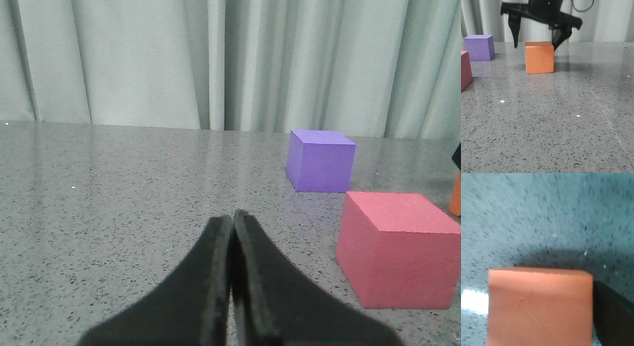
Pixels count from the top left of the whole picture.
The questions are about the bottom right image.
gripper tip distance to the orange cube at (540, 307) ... 0.009 meters
